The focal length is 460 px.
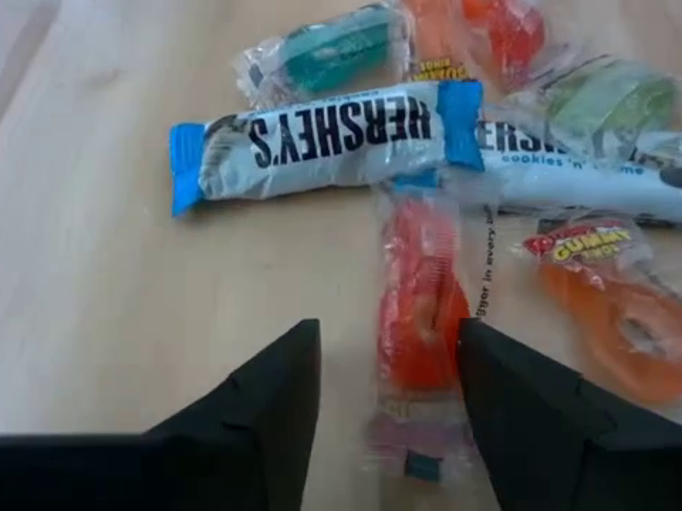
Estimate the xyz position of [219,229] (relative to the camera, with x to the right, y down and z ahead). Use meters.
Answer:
(-0.035, -0.008, 0.133)

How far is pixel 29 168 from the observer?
149 millimetres

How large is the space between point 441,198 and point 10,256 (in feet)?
0.406

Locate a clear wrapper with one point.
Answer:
[419,307]

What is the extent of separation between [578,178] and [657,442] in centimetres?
8.2

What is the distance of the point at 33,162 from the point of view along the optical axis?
5.92 inches

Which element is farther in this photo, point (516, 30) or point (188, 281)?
point (516, 30)

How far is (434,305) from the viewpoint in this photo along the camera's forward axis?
0.347 ft

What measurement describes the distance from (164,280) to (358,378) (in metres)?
0.059

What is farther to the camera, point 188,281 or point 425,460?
point 188,281

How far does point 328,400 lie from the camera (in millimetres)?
108

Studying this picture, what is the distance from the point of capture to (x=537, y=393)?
7.0cm

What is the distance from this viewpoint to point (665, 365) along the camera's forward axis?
101 mm

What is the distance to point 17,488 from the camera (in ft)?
0.118

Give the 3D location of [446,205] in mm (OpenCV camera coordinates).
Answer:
(28, -14, 123)

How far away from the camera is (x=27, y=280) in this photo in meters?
0.129

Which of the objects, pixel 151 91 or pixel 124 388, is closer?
pixel 124 388

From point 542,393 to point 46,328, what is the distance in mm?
120
